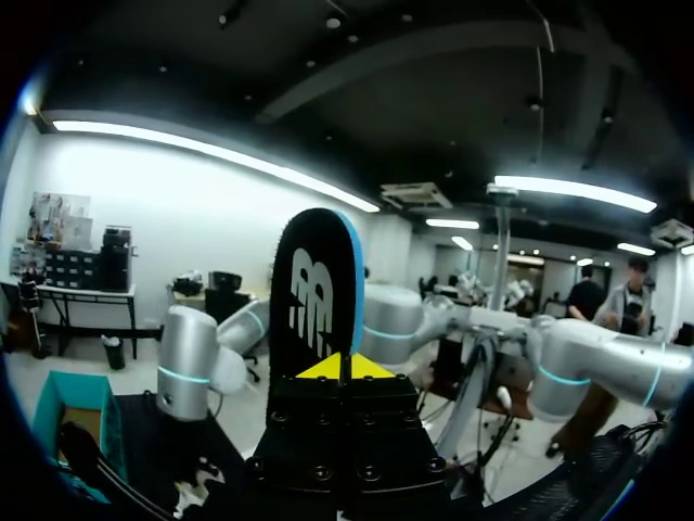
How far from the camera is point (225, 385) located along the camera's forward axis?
0.996 feet

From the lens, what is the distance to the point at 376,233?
17.517 ft

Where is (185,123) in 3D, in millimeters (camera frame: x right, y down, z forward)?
(-1980, -1748, 1830)

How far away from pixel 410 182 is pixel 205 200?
10.091ft

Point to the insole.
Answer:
[316,287]

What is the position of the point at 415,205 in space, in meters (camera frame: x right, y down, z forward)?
(1.349, -1.244, 4.388)

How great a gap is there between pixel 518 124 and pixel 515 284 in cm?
229.1

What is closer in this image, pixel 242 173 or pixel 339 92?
pixel 339 92

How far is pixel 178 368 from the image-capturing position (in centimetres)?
25.4

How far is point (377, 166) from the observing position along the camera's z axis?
4228 mm

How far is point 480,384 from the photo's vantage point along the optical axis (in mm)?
681

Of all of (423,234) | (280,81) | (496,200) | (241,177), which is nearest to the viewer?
(496,200)

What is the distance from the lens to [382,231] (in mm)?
5273

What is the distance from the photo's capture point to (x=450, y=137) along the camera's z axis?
2697 millimetres

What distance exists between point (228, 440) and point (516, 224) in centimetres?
660.7

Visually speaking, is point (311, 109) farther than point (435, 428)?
Yes

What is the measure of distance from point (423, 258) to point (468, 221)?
90.10 inches

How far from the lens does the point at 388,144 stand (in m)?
3.355
